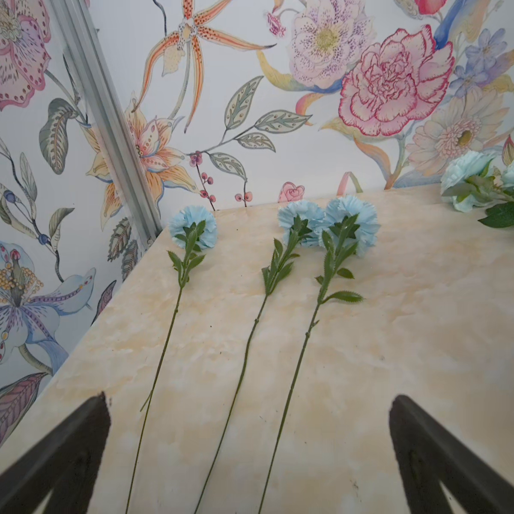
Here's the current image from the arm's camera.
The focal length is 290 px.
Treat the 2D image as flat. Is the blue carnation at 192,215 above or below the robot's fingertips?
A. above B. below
A
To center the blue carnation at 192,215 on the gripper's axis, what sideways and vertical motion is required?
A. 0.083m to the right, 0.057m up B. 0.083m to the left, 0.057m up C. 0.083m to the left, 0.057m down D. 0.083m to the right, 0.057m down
C
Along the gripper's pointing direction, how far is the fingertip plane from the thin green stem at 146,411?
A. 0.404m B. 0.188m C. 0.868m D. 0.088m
D
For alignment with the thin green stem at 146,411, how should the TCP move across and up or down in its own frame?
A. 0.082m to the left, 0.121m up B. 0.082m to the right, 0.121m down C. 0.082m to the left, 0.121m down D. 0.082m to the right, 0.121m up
C
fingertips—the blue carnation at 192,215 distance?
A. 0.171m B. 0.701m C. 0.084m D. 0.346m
D
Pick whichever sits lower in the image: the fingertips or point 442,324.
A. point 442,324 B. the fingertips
B
